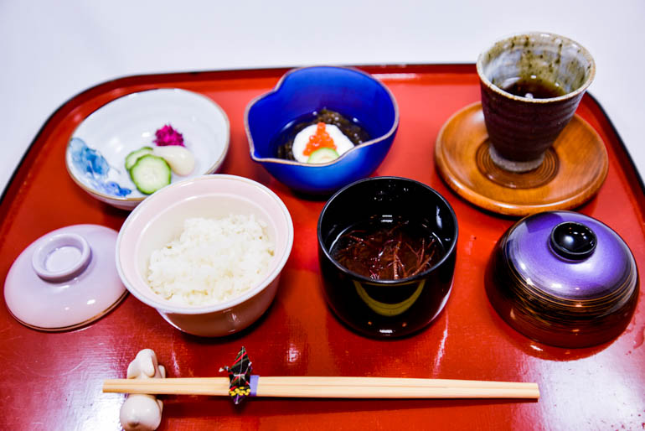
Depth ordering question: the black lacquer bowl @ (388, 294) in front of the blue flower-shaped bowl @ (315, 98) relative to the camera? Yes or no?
yes
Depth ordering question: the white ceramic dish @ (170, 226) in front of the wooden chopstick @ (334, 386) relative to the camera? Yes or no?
no
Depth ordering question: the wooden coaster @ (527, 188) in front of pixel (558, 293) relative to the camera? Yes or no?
no
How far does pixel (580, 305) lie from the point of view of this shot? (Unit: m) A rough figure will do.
0.34 meters
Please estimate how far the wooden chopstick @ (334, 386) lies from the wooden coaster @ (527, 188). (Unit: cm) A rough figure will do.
20 centimeters
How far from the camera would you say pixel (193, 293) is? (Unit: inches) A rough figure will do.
15 inches
